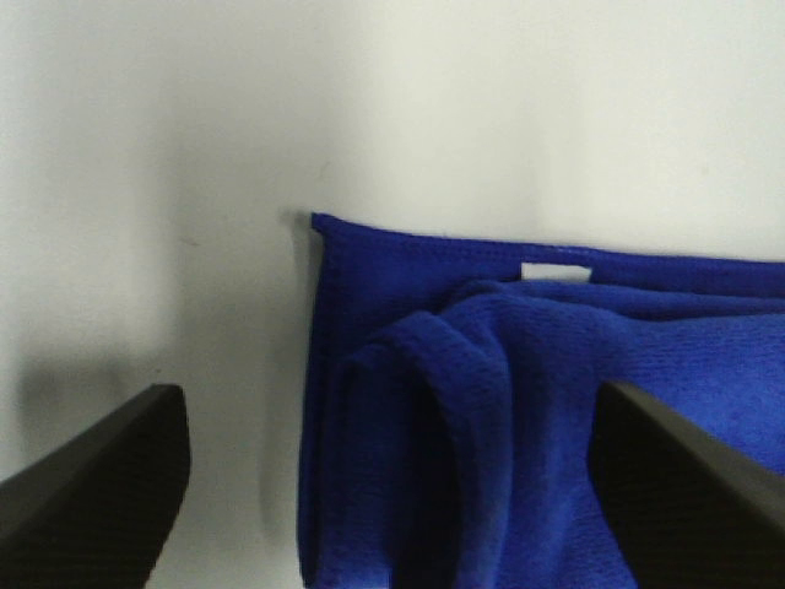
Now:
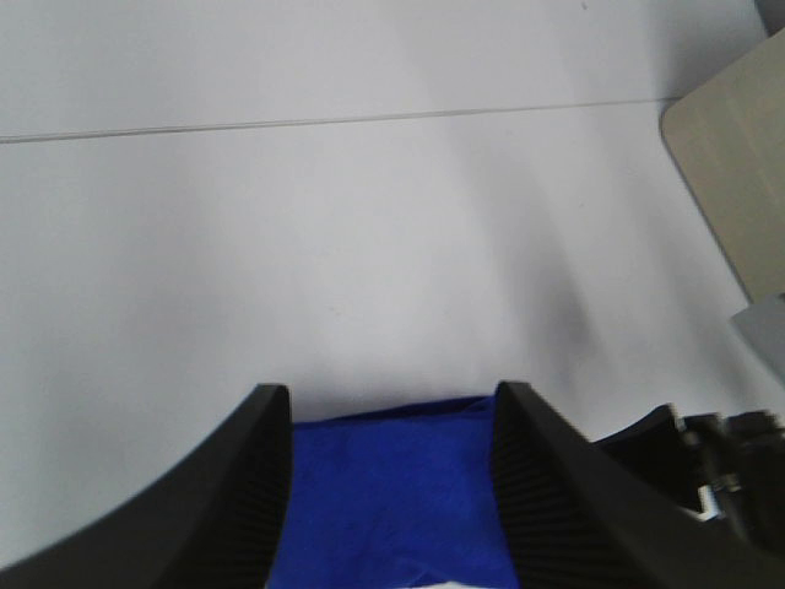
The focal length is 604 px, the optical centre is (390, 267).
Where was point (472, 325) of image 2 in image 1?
out of view
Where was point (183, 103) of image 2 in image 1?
out of view
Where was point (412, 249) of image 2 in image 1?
out of view
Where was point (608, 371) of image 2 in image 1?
out of view
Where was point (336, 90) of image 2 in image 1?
out of view
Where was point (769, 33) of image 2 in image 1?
out of view
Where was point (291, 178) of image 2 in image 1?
out of view
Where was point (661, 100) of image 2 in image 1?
out of view
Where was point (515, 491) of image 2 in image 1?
on the gripper
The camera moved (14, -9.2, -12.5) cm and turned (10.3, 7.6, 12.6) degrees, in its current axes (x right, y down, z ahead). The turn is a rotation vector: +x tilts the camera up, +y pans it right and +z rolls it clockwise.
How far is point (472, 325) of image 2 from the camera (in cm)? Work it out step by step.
In image 1: out of view, so can't triangulate
Depth by eye: about 41.2 cm
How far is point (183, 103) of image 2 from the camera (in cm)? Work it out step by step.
In image 1: out of view, so can't triangulate
Depth by eye: about 36.4 cm
